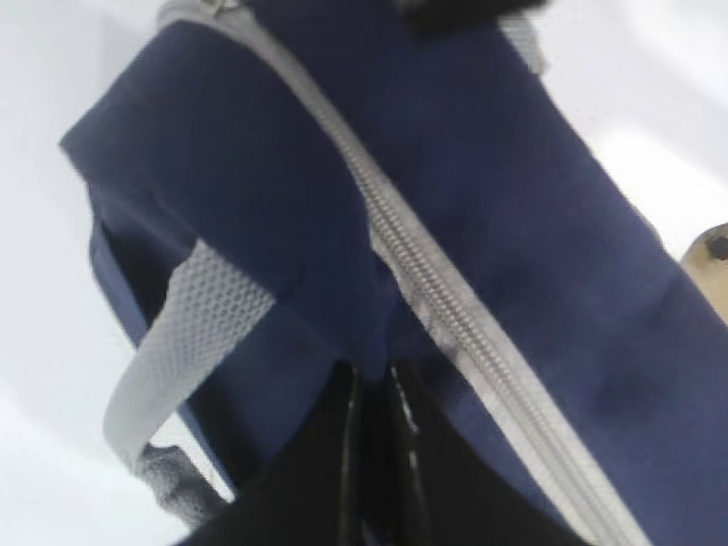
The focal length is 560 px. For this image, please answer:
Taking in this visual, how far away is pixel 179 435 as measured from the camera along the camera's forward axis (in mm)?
308

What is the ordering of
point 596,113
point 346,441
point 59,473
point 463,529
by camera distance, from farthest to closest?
point 596,113 → point 59,473 → point 346,441 → point 463,529

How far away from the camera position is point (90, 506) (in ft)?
0.972

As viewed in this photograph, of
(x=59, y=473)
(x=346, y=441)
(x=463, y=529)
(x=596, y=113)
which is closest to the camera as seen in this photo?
(x=463, y=529)

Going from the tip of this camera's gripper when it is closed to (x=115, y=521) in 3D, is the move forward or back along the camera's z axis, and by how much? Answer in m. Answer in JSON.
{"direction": "forward", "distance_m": 0.178}

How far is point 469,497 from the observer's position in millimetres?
70

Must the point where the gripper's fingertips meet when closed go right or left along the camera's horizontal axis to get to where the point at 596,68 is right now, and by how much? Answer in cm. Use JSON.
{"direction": "right", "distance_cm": 16.2}

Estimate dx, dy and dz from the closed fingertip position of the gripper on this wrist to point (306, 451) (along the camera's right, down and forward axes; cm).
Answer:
(-1.1, -0.3, -3.9)

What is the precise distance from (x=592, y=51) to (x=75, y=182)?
348 millimetres

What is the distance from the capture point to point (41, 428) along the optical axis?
29.4 centimetres

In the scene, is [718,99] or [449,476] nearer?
[449,476]

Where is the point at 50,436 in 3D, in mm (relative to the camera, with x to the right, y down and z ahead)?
(-164, 95, 295)

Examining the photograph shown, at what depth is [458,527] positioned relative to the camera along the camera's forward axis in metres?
0.063

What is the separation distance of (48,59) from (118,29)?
4.1 cm

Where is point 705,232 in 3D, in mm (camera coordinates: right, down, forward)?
(250, -16, 413)

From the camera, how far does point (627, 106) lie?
1.321 ft

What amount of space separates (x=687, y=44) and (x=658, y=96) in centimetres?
5.2

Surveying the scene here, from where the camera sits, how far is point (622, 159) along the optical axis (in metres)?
0.398

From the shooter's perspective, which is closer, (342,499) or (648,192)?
(342,499)

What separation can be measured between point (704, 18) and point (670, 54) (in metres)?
0.047

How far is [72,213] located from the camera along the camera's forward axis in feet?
1.003

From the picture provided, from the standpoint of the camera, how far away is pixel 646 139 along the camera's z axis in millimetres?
405

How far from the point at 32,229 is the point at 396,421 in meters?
0.280

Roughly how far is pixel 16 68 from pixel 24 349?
0.150m

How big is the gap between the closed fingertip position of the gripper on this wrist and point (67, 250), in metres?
0.247

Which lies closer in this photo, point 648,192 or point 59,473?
point 59,473

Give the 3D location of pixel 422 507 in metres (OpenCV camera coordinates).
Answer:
(0.007, 0.030, 0.068)
